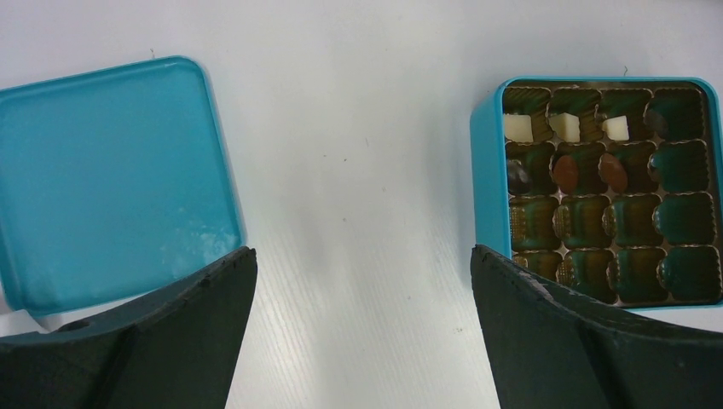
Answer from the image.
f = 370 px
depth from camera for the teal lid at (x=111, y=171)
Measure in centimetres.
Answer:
30.6 centimetres.
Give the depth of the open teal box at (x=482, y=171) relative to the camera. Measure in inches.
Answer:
12.1 inches.
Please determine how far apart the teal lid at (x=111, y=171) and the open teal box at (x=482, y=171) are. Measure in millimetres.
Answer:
311 millimetres.
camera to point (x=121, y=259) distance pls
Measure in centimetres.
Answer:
30.2 centimetres.
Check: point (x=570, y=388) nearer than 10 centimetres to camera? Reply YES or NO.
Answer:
YES.
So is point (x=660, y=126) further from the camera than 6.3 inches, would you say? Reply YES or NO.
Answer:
YES.
